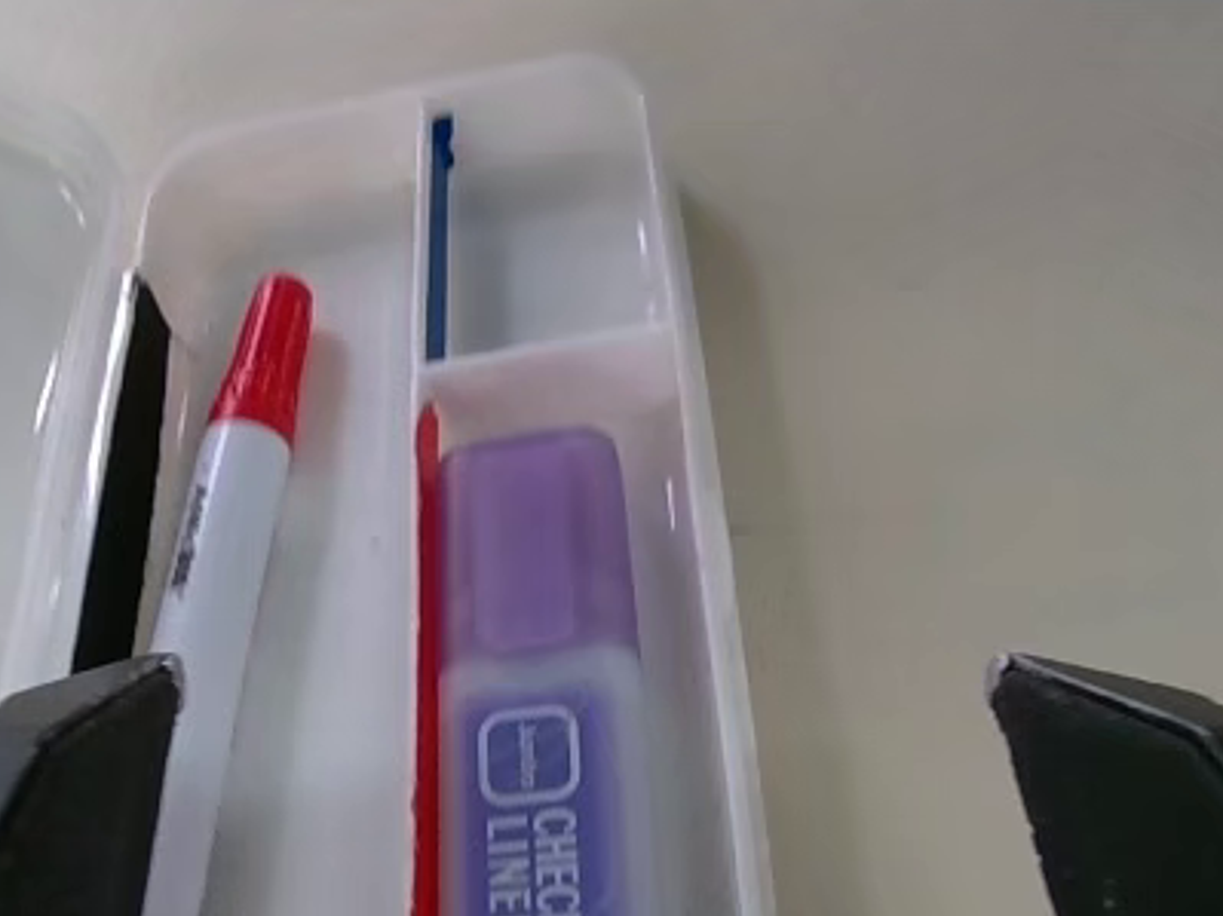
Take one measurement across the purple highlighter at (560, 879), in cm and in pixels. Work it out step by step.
True span ≈ 2.4 cm
Endpoints: (447, 883), (655, 876)
Span in pixels = √((655 − 447)² + (883 − 876)²) = 208 px
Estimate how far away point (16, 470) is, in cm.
18.5
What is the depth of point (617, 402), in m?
0.180
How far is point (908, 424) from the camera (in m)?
0.170
